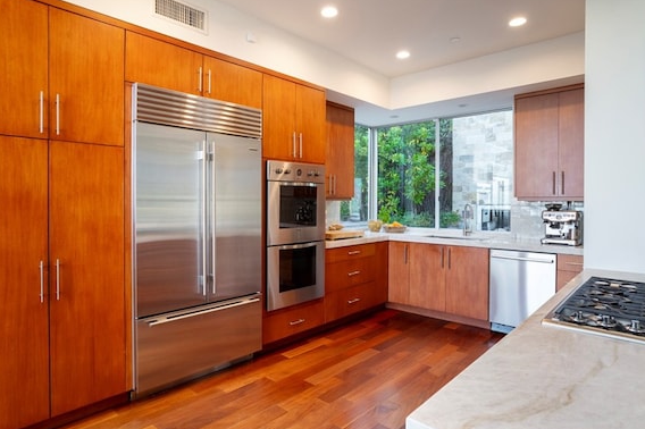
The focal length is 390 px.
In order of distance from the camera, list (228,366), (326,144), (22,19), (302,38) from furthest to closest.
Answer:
(326,144) → (302,38) → (228,366) → (22,19)

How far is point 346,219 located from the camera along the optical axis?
5242 millimetres

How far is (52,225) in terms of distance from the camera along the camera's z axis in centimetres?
208

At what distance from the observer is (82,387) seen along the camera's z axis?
2.20m

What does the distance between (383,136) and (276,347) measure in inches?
135

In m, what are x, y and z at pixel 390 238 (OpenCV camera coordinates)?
(0.77, 0.28, 4.53)

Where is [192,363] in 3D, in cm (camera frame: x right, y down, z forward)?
(-89, 102, 266)

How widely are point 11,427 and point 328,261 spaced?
2.55 metres

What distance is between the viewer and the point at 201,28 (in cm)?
277

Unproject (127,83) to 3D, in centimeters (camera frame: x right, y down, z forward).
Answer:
(-120, -81, 239)

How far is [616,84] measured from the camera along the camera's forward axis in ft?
6.70

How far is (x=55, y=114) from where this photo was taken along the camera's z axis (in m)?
2.07

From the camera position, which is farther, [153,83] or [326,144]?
[326,144]

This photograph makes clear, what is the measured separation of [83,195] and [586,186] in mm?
2763

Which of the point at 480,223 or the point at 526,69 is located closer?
the point at 526,69

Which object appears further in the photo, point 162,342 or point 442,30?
point 442,30

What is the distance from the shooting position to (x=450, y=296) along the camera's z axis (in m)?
4.09

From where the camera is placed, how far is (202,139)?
269 cm

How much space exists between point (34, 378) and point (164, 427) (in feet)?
2.38

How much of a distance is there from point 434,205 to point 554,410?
459 centimetres

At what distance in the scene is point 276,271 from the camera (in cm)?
324

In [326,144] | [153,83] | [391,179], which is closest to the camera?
[153,83]

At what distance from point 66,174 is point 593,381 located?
2425mm
